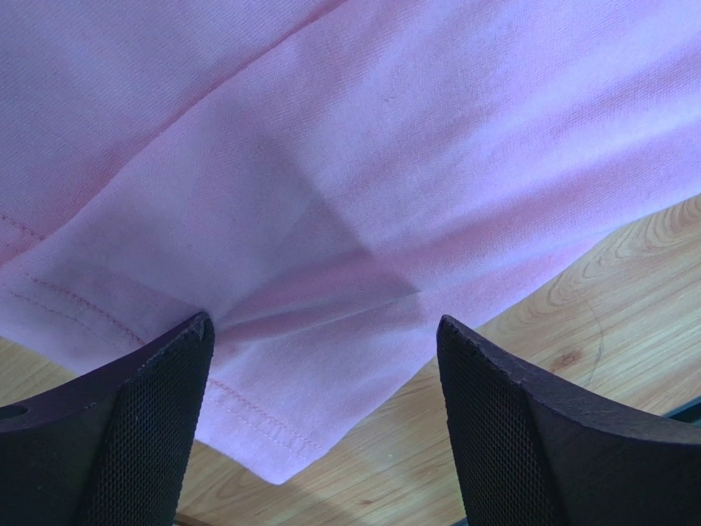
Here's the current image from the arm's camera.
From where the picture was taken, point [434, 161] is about thirteen centimetres away.
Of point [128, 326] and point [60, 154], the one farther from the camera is point [128, 326].
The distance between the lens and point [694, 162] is sixteen centimetres.
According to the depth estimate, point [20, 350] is fourteen centimetres from the camera.
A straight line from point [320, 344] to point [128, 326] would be six centimetres long.
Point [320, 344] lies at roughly sixteen centimetres from the camera.
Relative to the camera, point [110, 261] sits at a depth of twelve centimetres.
